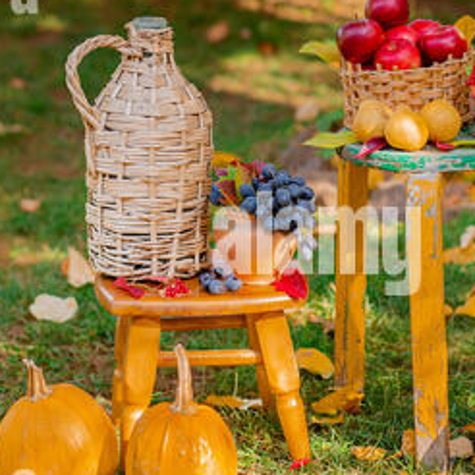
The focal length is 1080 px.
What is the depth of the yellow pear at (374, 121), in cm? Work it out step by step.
Edges: (368, 99), (368, 141)
Actual size ≈ 10.3 cm
Size in the image = 141 − 99 = 42 px
Distance from the camera = focal length × actual size / size in the image = 1080 × 10.3 / 42 = 264.9 cm
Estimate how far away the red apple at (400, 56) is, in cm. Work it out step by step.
Edges: (373, 59), (421, 57)
Actual size ≈ 12.1 cm
Size in the image = √((421 − 373)² + (59 − 57)²) = 48 px
Distance from the camera = focal length × actual size / size in the image = 1080 × 12.1 / 48 = 272.2 cm
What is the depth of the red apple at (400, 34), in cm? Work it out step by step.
Edges: (385, 33), (418, 38)
Actual size ≈ 8.5 cm
Size in the image = √((418 − 385)² + (38 − 33)²) = 33 px
Distance from the camera = focal length × actual size / size in the image = 1080 × 8.5 / 33 = 278.2 cm
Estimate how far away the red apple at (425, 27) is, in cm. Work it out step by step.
Edges: (415, 33), (440, 23)
Actual size ≈ 6.9 cm
Size in the image = √((440 − 415)² + (33 − 23)²) = 27 px
Distance from the camera = focal length × actual size / size in the image = 1080 × 6.9 / 27 = 276.0 cm
